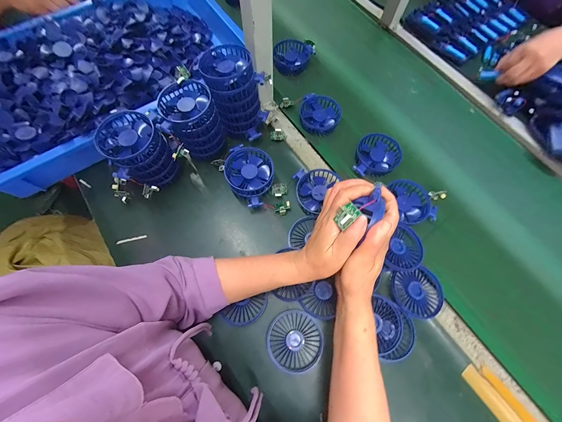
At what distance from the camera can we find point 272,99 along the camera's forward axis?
0.557 m

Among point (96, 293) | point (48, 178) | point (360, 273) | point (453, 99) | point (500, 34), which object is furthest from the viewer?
point (500, 34)

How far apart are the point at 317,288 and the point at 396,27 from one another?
707 millimetres

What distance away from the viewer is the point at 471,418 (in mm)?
358

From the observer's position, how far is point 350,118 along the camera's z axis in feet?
1.959

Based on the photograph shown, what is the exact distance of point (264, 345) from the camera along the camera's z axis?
15.50 inches

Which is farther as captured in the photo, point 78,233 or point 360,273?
point 78,233

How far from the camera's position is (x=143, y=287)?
0.286m

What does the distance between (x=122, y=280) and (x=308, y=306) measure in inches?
10.95

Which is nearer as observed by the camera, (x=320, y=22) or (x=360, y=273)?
(x=360, y=273)

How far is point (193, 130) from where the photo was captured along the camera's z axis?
0.413 metres

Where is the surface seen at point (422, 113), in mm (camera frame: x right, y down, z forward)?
(337, -232, 582)

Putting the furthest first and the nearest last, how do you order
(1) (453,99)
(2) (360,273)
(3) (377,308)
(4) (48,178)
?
1. (1) (453,99)
2. (4) (48,178)
3. (3) (377,308)
4. (2) (360,273)

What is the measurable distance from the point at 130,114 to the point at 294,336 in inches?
17.71

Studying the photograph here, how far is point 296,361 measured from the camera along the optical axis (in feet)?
1.267

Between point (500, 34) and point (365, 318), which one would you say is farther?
point (500, 34)

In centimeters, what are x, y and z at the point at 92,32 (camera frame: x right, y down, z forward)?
(-39.2, -37.1, 50.8)

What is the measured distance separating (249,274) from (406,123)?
0.517 m

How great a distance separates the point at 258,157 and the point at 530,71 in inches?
23.43

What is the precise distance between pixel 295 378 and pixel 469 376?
0.267 m

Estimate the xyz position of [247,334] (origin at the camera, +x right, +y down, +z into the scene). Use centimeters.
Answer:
(-5.4, 20.1, 39.9)

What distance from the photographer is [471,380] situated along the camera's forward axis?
1.230 ft

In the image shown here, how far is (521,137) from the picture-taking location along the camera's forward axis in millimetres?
546
